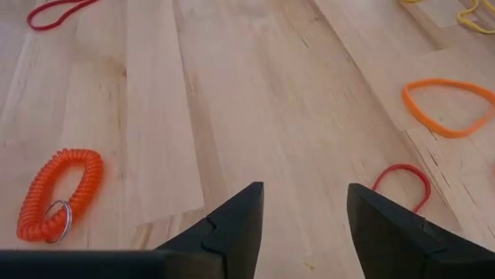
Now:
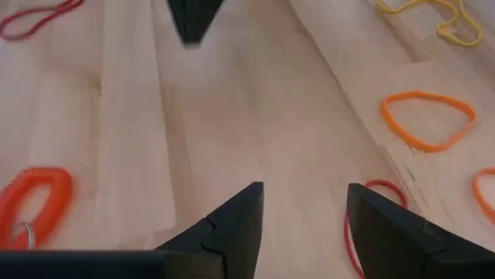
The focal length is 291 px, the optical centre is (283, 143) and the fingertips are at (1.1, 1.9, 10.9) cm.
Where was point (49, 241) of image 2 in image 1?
[85, 218]
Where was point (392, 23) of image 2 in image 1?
[412, 12]
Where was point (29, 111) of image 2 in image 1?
[59, 98]
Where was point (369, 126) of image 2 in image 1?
[390, 112]
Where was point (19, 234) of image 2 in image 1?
[56, 211]
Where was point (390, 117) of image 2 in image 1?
[412, 104]
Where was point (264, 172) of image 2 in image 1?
[288, 155]
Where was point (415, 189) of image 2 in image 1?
[438, 173]
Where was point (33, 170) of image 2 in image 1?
[67, 152]
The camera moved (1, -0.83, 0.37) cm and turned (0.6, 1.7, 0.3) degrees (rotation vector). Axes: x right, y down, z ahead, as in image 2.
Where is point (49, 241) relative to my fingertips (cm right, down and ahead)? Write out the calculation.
Match in image 1: (85, 218)
Lens distortion: small
Corrected for the turn = (85, 218) rotated by (-0.6, -1.7, -0.3) degrees = (72, 224)
Shift in x = 72 - 49 = 23 px
Pixels from centre = 72 - 283 = -211 px
Depth = (focal length × move right - pixels from centre × move ahead) / shift = (291 × 1 - (-211) × 0.37) / 23 = (291 - (-78.07)) / 23 = 369.07 / 23 = 16.0 cm
Right of the camera = (x - centre x) × depth / focal length = (49 - 283) × 16.0 / 291 = -12.9 cm
Down from the camera = (y - centre y) × depth / focal length = (241 - 143) × 16.0 / 291 = 5.4 cm
Offset = (right, down, depth) - fingertips = (-12.9, 5.4, 16.0) - (1.1, 1.9, 10.9) = (-14.0, 3.5, 5.1) cm
If I closed now, would that point be between the fingertips? no
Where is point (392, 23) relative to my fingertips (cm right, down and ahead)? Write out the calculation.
Match in image 1: (412, 12)
Lens distortion: small
Corrected for the turn = (412, 12) rotated by (-0.6, -1.7, -0.3) degrees = (401, 17)
Shift in x = 401 - 392 = 9 px, too small to triangulate
Depth by eye ≈ 27.8 cm
Right of the camera ≈ 10.6 cm
Down from the camera ≈ -11.6 cm
Offset = (right, down, depth) - fingertips = (10.6, -11.6, 27.8) - (1.1, 1.9, 10.9) = (9.5, -13.5, 16.9) cm
If I closed now, would that point be between the fingertips? no
